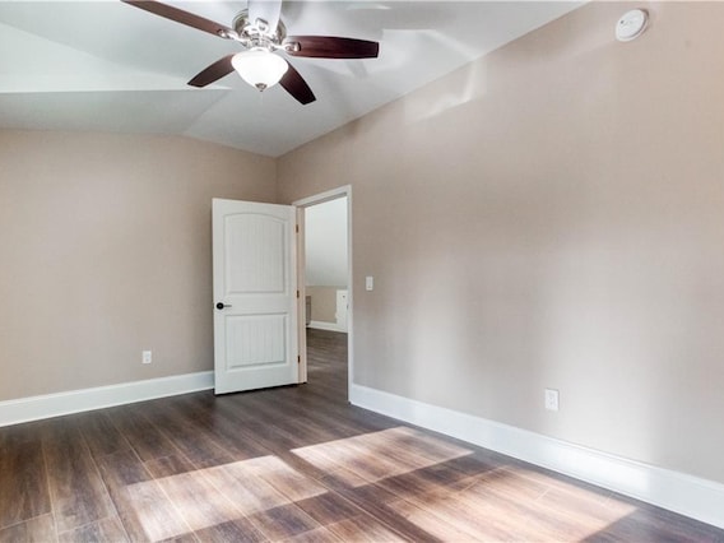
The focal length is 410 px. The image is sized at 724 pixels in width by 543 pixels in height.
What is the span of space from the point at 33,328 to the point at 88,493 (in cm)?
192

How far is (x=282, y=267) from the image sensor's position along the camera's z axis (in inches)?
179

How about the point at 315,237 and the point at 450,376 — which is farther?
the point at 315,237

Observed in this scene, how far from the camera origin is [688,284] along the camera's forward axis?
77.3 inches

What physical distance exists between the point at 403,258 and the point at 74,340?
2983mm

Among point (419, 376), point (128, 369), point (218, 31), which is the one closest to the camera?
point (218, 31)

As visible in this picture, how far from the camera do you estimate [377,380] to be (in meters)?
3.59

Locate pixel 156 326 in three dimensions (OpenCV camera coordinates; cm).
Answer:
(-204, 55, 404)

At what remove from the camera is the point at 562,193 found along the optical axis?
242cm

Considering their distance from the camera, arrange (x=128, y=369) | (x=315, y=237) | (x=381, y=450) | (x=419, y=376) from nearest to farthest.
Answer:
(x=381, y=450), (x=419, y=376), (x=128, y=369), (x=315, y=237)

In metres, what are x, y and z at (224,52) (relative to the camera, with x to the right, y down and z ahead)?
(-0.89, -1.42, 2.67)

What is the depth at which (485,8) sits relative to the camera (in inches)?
90.0

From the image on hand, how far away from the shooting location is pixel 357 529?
1.86m

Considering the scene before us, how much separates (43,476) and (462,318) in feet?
9.11

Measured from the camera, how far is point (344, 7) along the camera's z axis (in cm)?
222

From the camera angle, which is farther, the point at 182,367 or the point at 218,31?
the point at 182,367

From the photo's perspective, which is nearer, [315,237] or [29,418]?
[29,418]

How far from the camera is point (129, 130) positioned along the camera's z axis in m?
3.81

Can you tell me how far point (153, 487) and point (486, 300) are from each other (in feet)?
7.50

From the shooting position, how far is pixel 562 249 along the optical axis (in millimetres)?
2411

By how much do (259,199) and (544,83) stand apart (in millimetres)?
3311

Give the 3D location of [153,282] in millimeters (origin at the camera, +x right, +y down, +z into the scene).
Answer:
(-2063, 107, 4036)

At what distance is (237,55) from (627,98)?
78.0 inches
